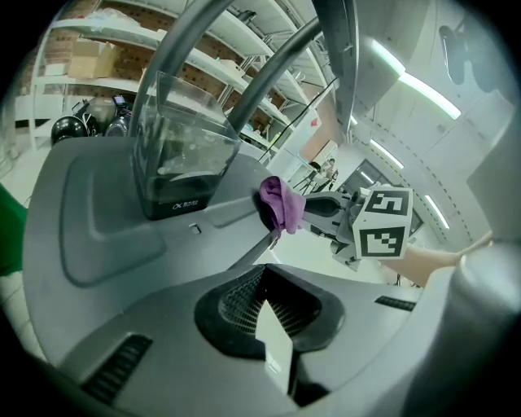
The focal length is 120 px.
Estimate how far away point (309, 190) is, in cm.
338.5
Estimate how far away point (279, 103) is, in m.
1.81
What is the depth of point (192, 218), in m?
0.12
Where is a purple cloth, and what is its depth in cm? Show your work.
Position in the image: (286, 204)
Endpoints: (273, 176), (296, 230)
Span in the image = √((296 − 273)² + (230 − 176)²) = 59 px
Physical span ≈ 10.5 cm
Depth = focal length × physical span / span in the image = 120 × 10.5 / 59 = 21.4 cm
